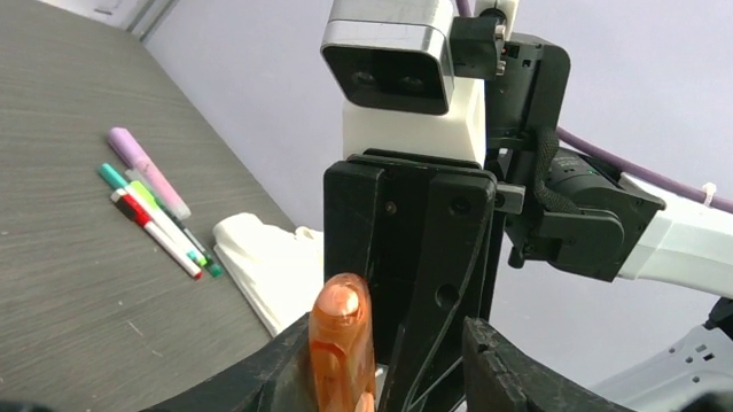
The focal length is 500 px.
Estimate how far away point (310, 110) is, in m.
0.74
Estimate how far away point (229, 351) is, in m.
0.46
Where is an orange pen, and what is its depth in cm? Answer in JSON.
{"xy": [342, 343], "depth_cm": 12.7}
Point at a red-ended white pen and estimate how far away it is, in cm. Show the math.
Location: (123, 200)
Edge pixels: (114, 191), (200, 277)
Apparent span = √((200 - 114)² + (277 - 191)²) = 122 px
Physical span ≈ 11.1 cm
Depth = focal length · physical span / apparent span = 500 · 11.1 / 122 = 45.5 cm
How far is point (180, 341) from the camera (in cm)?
41.8
